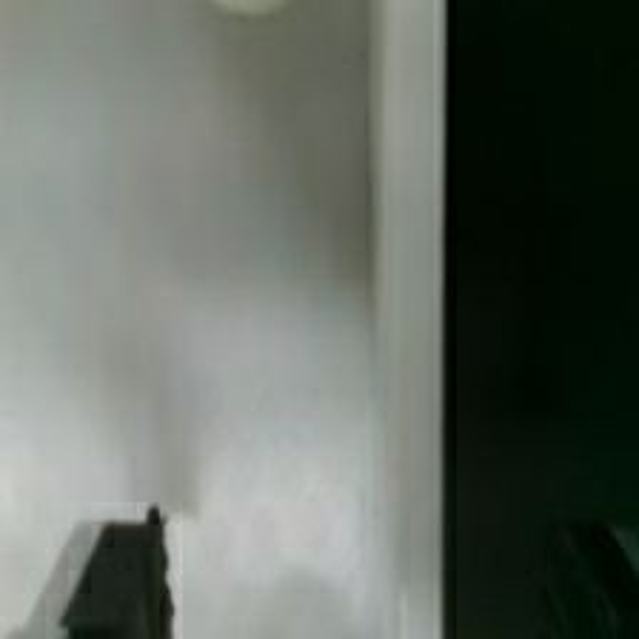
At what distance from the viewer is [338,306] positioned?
0.325 feet

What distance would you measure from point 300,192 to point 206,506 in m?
0.047

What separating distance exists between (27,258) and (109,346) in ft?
0.063

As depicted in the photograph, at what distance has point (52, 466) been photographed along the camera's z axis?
0.334 feet

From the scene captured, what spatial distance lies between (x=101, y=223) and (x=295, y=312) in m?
0.042

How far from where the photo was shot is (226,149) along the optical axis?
9.3 centimetres

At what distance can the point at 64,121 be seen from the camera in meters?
0.090

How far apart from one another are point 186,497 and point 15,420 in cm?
3.8

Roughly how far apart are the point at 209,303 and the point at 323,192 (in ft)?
0.093

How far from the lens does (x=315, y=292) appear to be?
0.323 ft

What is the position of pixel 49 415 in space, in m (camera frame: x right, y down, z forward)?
(-0.061, 0.013, 0.100)

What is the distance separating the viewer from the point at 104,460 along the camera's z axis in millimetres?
102

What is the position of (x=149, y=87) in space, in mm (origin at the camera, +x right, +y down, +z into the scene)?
(-35, -25, 90)

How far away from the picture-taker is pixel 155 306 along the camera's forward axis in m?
0.097

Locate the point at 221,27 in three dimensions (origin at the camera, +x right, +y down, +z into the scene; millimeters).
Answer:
(-20, -32, 88)

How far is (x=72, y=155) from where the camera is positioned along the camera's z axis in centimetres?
9.1

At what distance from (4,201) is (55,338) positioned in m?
0.018

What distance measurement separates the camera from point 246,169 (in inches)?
3.68
